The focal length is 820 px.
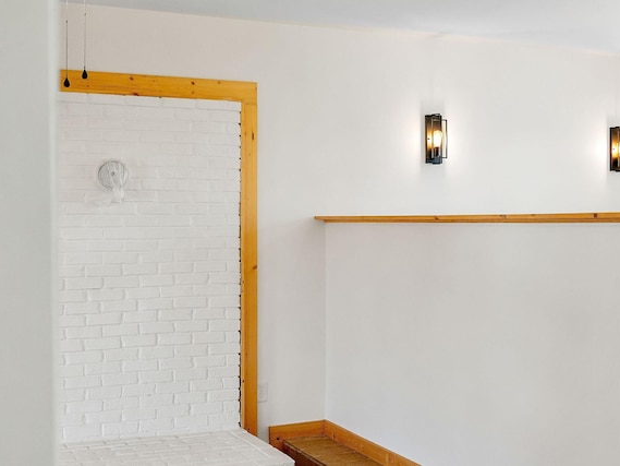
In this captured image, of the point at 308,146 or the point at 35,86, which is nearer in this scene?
the point at 35,86

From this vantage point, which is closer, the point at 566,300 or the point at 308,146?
the point at 566,300

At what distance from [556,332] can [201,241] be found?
2.29 metres

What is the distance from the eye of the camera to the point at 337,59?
16.6 feet

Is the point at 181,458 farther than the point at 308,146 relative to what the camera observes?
No

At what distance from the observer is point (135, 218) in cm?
457

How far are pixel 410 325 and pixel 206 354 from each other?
130cm

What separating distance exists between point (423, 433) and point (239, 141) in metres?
1.97

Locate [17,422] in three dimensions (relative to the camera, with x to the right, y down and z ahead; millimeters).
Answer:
(-450, 292, 1270)

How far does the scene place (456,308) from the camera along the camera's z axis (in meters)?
3.67

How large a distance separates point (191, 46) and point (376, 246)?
1549 mm

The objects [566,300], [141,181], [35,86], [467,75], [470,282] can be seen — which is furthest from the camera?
[467,75]

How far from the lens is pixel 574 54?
18.9 feet

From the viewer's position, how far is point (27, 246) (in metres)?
1.29

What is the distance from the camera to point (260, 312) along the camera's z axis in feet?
16.1

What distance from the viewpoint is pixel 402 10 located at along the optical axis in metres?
4.61

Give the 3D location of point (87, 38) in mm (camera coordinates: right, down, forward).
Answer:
(-1195, -1043, 4436)

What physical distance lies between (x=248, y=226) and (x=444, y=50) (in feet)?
5.73

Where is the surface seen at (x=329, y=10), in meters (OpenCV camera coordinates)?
(0.11, -1.23, 4.58)

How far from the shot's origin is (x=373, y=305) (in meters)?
4.44

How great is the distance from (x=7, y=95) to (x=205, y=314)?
11.6ft

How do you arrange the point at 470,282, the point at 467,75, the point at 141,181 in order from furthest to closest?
the point at 467,75 > the point at 141,181 > the point at 470,282

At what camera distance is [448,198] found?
535 cm
